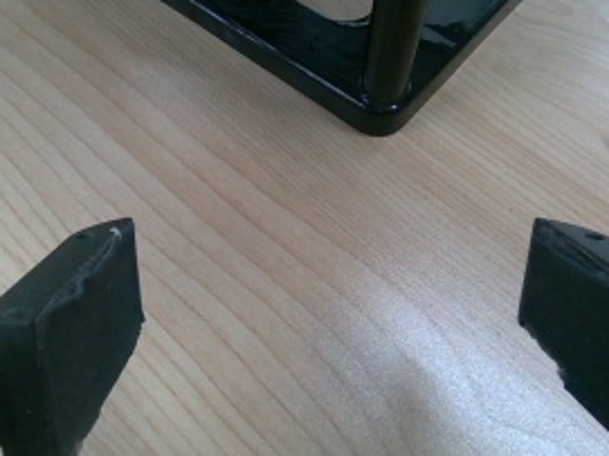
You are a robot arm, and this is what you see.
Which object, point (338, 454) or point (282, 135), has more distance to the camera?
point (282, 135)
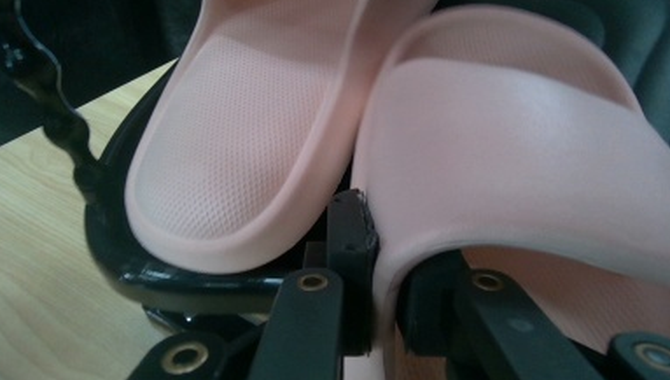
Which object, point (121, 324) or point (244, 293), has more distance to the camera?
point (121, 324)
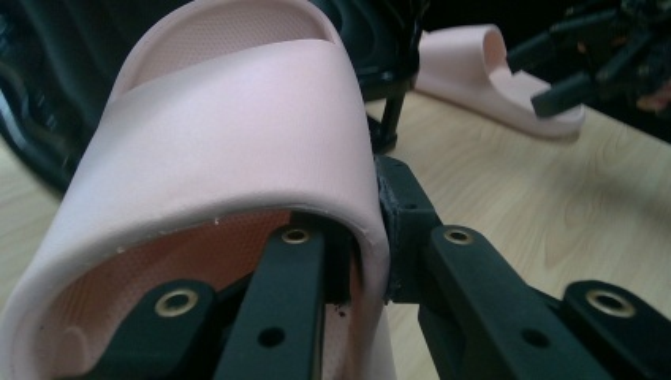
Which object, point (277, 290) or point (282, 148), has more distance to the camera?
point (282, 148)
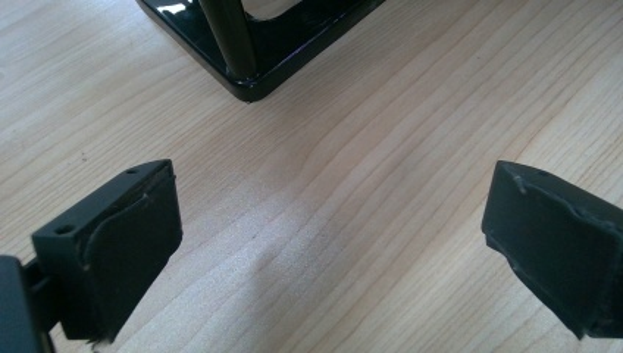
Which object, point (301, 111) or point (254, 236), has more distance to the camera?
point (301, 111)
